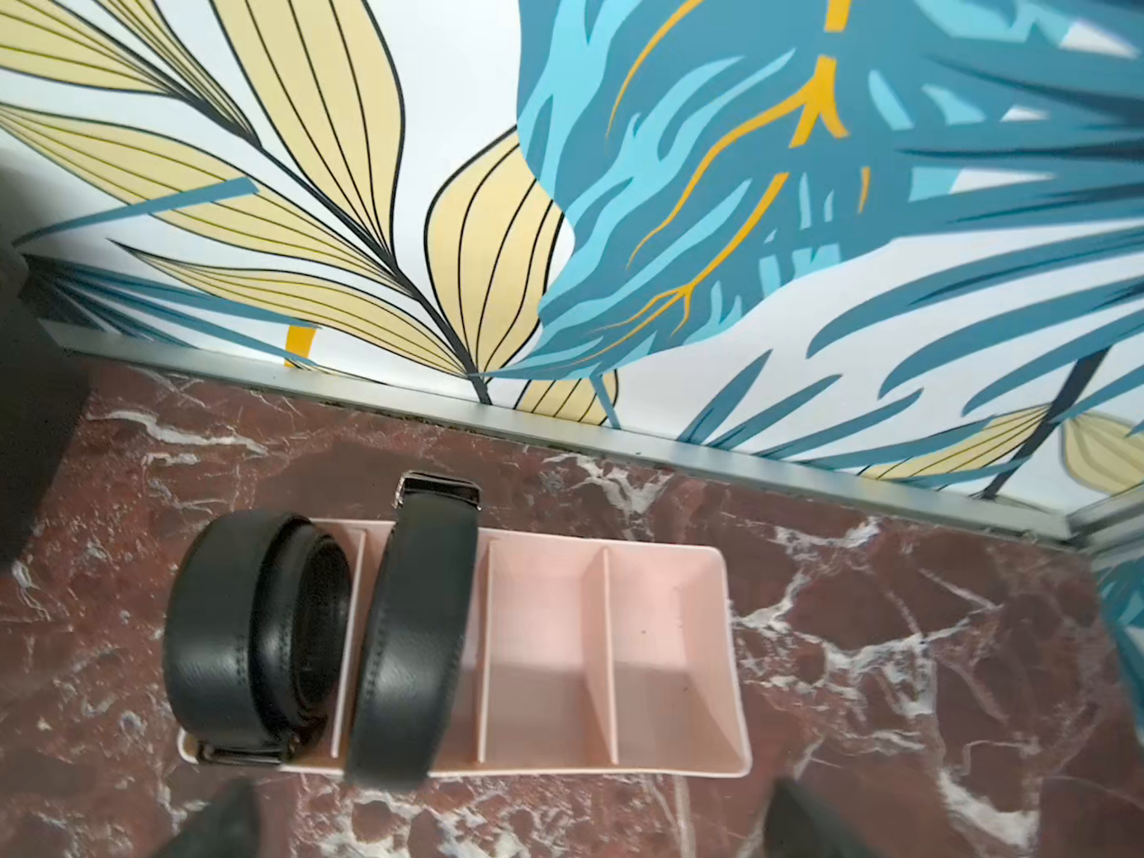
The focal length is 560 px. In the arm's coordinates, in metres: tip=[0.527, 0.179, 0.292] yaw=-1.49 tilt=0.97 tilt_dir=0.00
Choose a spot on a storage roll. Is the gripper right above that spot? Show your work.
Storage roll: pixel (546, 661)
Going straight down, the gripper lands at: (455, 808)
Gap right in the picture ≈ 0.055 m
Gap up in the picture ≈ 0.080 m
Picture right, in the arm's axes = (cos(yaw), sin(yaw)) = (cos(-1.49), sin(-1.49)) = (0.081, -0.997)
Picture up, in the arm's axes = (-sin(yaw), cos(yaw)) = (0.997, 0.081)
Move = gap right × picture right + gap up × picture up = 0.055 × (0.081, -0.997) + 0.080 × (0.997, 0.081) = (0.084, -0.048) m
Goal = tip + move = (0.527, 0.179) + (0.084, -0.048) = (0.611, 0.131) m
Distance to move = √(0.084² + (-0.048)²) = 0.097 m
Lined up (within 0.02 m)? 0.097 ≥ 0.02, so no
